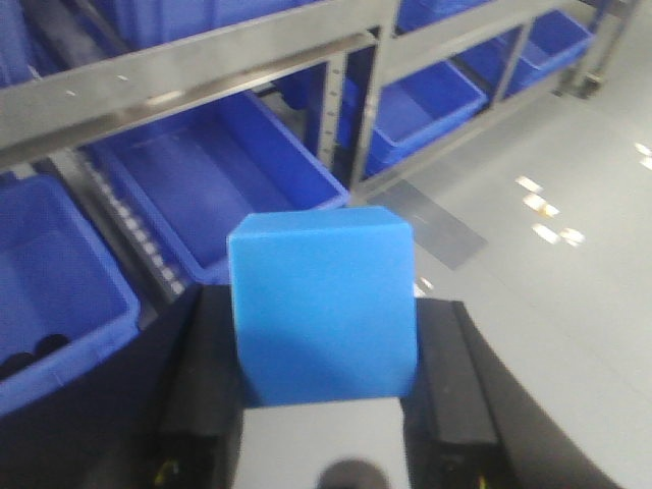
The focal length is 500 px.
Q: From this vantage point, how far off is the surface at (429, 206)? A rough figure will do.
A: about 169 centimeters
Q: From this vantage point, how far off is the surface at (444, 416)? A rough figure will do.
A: about 8 centimeters
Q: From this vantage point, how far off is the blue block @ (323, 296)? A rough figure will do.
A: about 10 centimeters
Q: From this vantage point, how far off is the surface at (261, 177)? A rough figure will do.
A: about 102 centimeters
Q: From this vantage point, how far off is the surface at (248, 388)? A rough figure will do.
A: about 10 centimeters
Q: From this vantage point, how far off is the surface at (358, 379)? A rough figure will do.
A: about 10 centimeters
